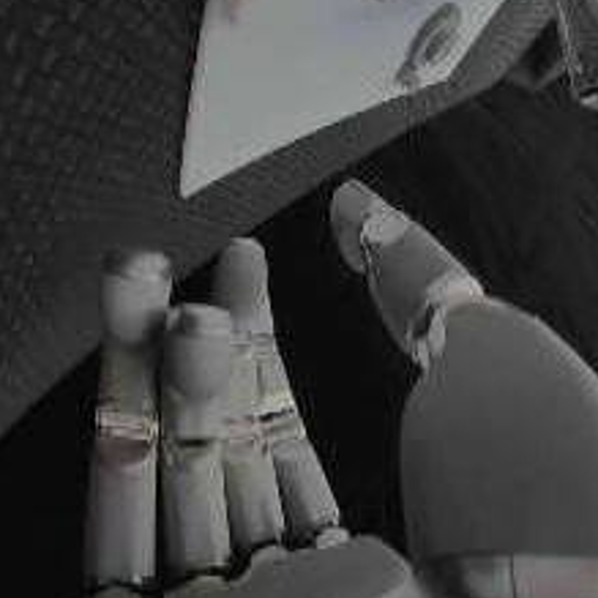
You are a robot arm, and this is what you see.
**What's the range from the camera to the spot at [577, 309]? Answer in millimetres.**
987 mm

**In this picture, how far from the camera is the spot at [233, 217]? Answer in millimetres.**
297 mm

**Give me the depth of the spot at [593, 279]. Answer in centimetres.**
104.8 cm

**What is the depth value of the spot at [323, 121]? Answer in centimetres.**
26.4 cm

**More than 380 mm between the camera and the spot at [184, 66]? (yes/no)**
no

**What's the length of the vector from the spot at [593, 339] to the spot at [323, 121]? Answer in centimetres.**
119.9 cm

